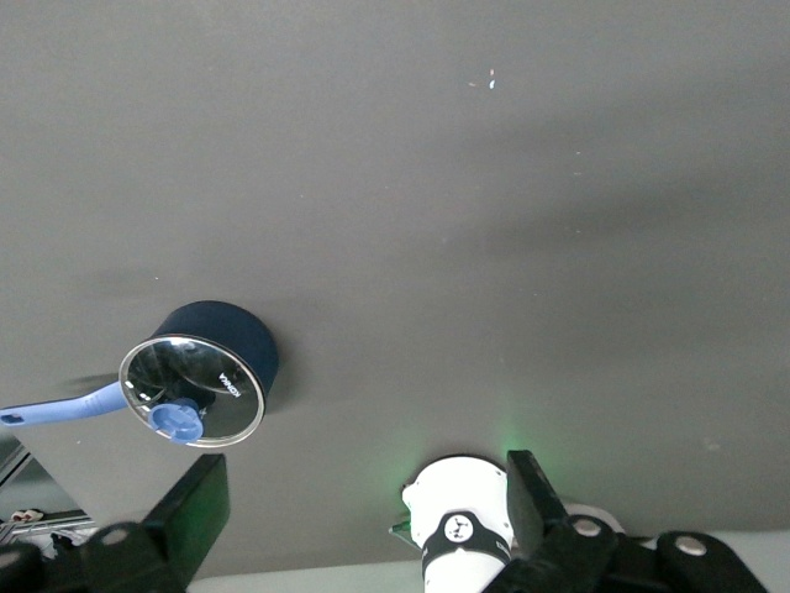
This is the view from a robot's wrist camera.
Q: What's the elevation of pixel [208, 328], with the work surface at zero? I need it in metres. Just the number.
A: 0.054
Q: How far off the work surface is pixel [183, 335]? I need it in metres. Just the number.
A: 0.076
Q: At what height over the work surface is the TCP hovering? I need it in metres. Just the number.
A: 0.394
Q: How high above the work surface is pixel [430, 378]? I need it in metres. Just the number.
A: 0.000
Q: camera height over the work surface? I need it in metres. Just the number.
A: 0.502
